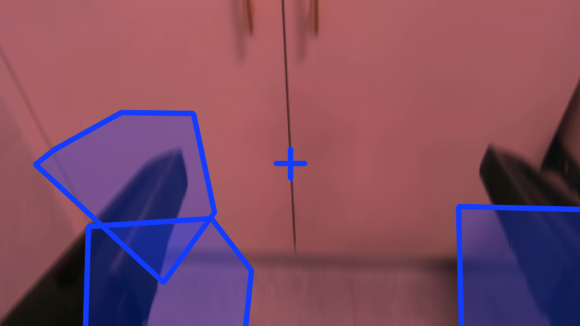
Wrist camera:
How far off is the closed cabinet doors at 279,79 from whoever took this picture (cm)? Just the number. 58.3
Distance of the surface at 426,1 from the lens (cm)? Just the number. 49.8
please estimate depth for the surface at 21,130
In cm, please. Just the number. 66.1
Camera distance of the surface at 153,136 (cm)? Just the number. 65.7
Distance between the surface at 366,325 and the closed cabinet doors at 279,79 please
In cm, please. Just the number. 53.6
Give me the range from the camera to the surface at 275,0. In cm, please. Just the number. 51.3
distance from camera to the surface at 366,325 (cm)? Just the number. 80.5
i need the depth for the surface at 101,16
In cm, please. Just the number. 53.9
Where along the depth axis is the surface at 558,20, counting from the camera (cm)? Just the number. 49.7
